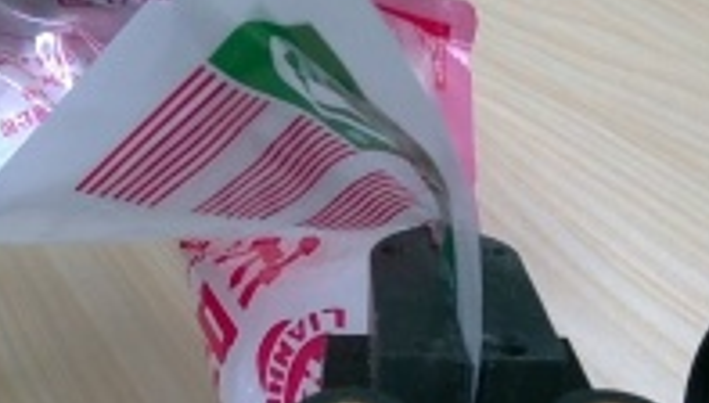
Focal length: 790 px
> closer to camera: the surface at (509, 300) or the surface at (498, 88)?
The surface at (509, 300) is closest.
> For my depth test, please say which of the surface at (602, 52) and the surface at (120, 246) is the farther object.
Farther: the surface at (602, 52)
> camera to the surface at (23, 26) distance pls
Somewhere near 6.5 in.
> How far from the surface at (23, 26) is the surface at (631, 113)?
Just about 9.8 in.
